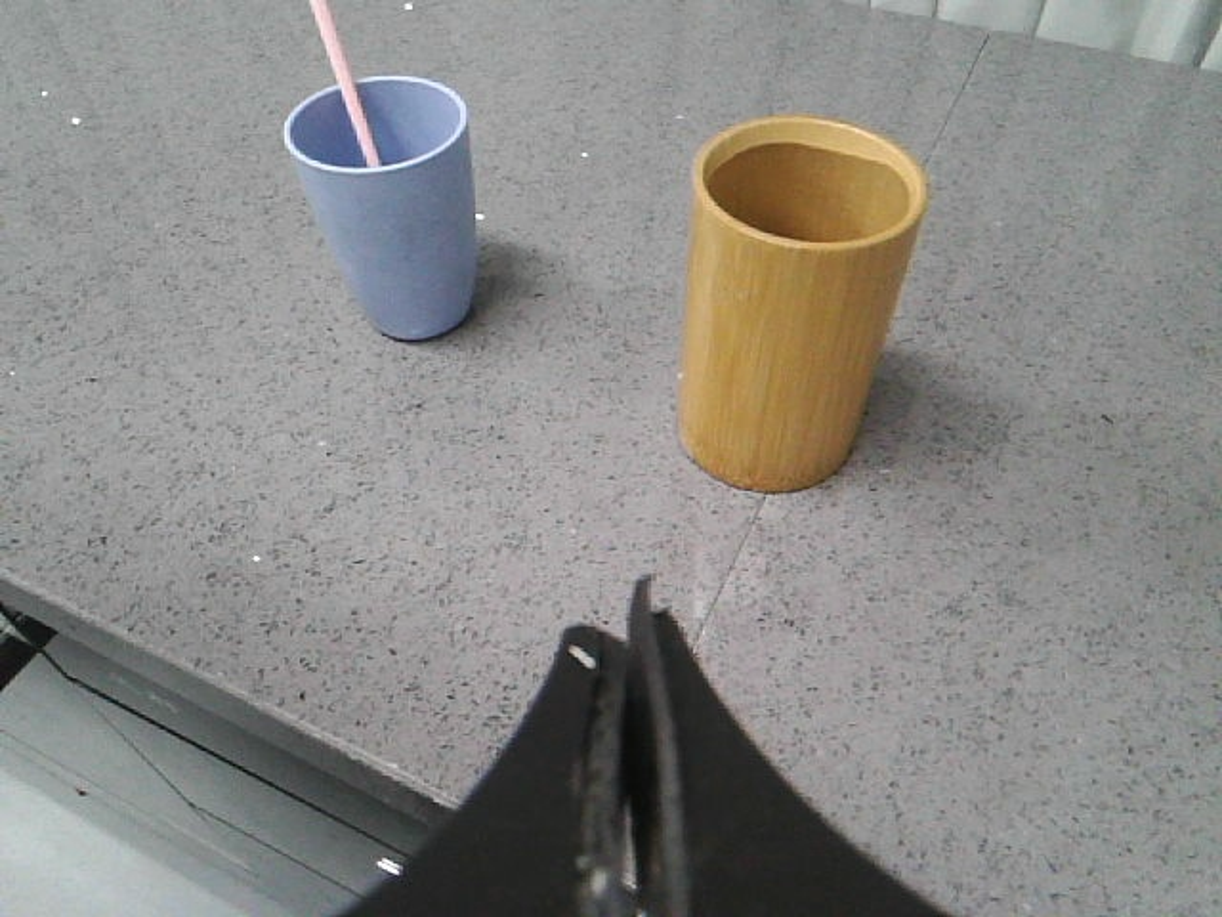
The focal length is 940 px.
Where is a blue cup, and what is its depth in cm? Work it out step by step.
Pixel: (396, 220)
Edges: (372, 79), (393, 336)
Apparent size = sqrt((393 - 372)**2 + (336 - 79)**2) = 258 px
Physical size ~ 11.8 cm
Distance = focal length * physical size / apparent size = 940 * 11.8 / 258 = 43.0 cm
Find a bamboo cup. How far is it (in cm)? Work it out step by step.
Pixel: (808, 209)
Edges: (791, 489), (814, 119)
Apparent size = sqrt((814 - 791)**2 + (489 - 119)**2) = 371 px
Physical size ~ 14.8 cm
Distance = focal length * physical size / apparent size = 940 * 14.8 / 371 = 37.5 cm
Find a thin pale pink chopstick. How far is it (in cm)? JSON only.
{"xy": [363, 128], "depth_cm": 43.0}
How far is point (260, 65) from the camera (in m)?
0.668
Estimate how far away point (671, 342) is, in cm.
46.8
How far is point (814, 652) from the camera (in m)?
0.353
